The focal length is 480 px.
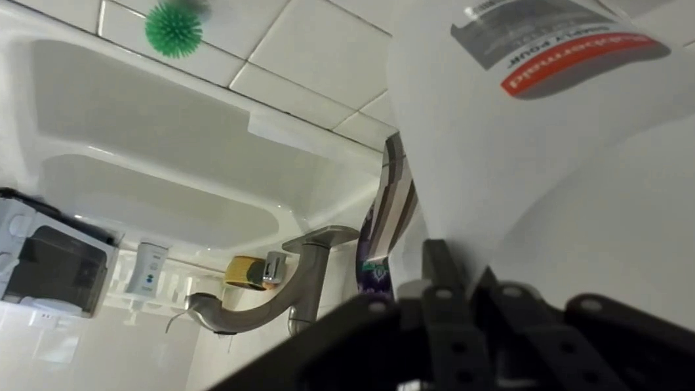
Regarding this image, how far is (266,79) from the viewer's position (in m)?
0.433

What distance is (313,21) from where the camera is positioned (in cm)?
35.1

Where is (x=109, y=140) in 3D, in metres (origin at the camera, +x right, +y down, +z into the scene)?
(-0.341, -0.079, 0.709)

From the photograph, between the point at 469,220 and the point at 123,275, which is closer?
the point at 469,220

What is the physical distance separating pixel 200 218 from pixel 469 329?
3.259 feet

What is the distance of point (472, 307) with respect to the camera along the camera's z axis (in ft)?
0.399

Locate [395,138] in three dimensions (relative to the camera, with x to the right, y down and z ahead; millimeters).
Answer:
(48, -57, 473)

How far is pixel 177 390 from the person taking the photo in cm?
174.0

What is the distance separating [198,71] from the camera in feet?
1.420

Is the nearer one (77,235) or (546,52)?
(546,52)

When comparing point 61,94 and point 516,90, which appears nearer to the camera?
point 516,90

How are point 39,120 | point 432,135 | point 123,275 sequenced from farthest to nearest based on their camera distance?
1. point 123,275
2. point 39,120
3. point 432,135

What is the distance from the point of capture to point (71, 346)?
163.1cm

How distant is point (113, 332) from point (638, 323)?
1.840 metres

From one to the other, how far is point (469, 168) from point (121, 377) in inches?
72.72

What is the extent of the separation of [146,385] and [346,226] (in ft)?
4.320

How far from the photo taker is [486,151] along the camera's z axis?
5.86 inches

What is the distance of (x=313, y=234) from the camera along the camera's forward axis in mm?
834

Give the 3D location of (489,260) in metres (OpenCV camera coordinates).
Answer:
(0.040, 0.019, 0.134)

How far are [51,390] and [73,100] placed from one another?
4.634 feet

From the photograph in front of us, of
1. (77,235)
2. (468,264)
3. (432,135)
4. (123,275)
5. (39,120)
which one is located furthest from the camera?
(123,275)

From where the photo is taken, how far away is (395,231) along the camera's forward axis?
1.429ft

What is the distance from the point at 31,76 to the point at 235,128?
0.733 feet
